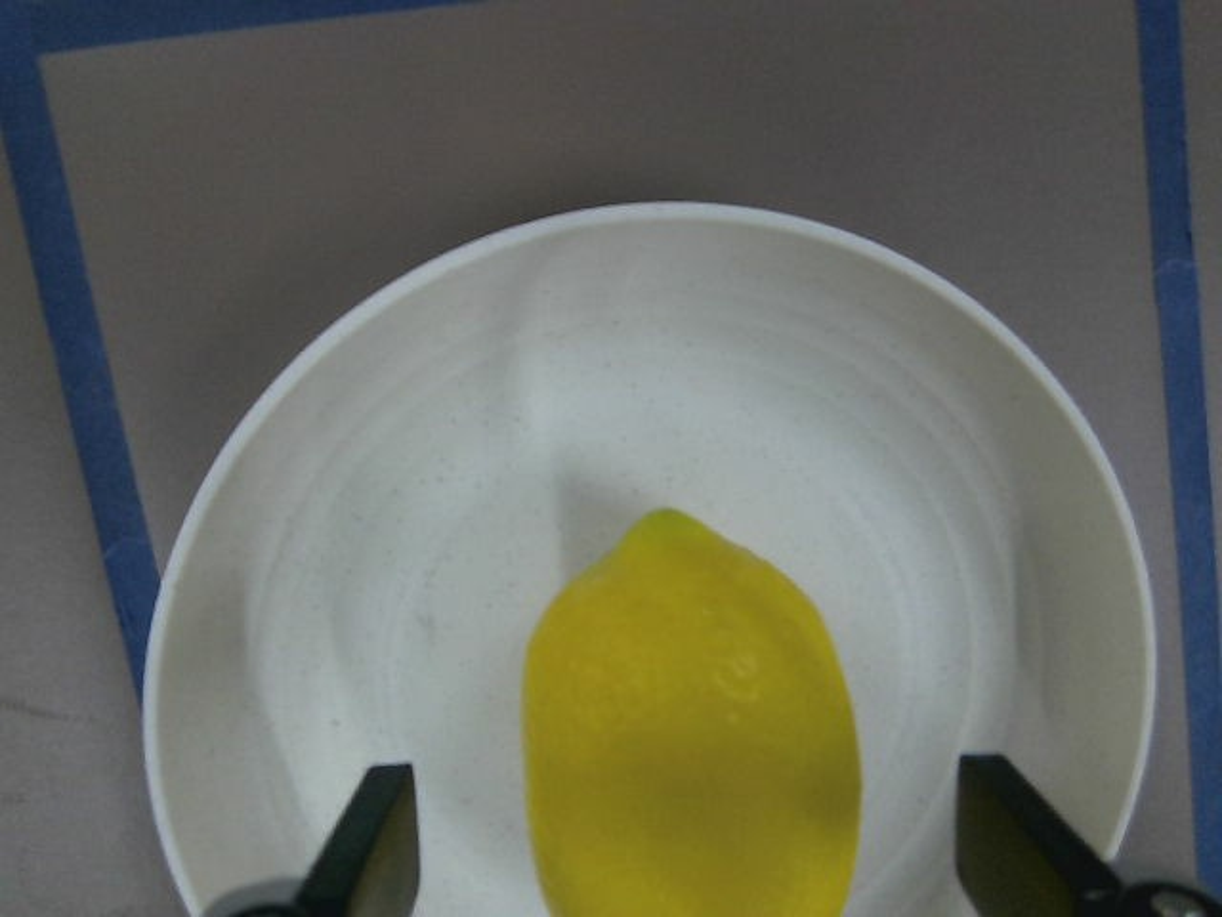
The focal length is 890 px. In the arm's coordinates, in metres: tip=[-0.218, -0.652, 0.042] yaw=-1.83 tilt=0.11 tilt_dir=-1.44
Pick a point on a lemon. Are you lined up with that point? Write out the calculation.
Lemon: pixel (694, 768)
Going straight down, the gripper lands at: (680, 778)
Offset right in the picture ~ -0.002 m
Offset up in the picture ~ 0.011 m
Picture right, in the arm's axes = (cos(yaw), sin(yaw)) = (cos(-1.83), sin(-1.83)) = (-0.256, -0.967)
Picture up, in the arm's axes = (-sin(yaw), cos(yaw)) = (0.967, -0.256)
Move = offset right * picture right + offset up * picture up = -0.002 * (-0.256, -0.967) + 0.011 * (0.967, -0.256) = (0.011, -0.001) m
Target = tip + move = (-0.218, -0.652) + (0.011, -0.001) = (-0.207, -0.653) m
Length of the move = sqrt(0.011**2 + (-0.001)**2) = 0.011 m
Lined up (within 0.02 m)? 0.011 < 0.02, so yes
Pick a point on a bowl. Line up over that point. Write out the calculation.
Bowl: pixel (753, 371)
Going straight down, the gripper lands at: (680, 778)
Offset right in the picture ~ 0.022 m
Offset up in the picture ~ 0.073 m
Picture right, in the arm's axes = (cos(yaw), sin(yaw)) = (cos(-1.83), sin(-1.83)) = (-0.256, -0.967)
Picture up, in the arm's axes = (-sin(yaw), cos(yaw)) = (0.967, -0.256)
Move = offset right * picture right + offset up * picture up = 0.022 * (-0.256, -0.967) + 0.073 * (0.967, -0.256) = (0.065, -0.040) m
Target = tip + move = (-0.218, -0.652) + (0.065, -0.040) = (-0.153, -0.692) m
Length of the move = sqrt(0.065**2 + (-0.040)**2) = 0.076 m
Lined up already (within 0.02 m)? 0.076 >= 0.02, so no
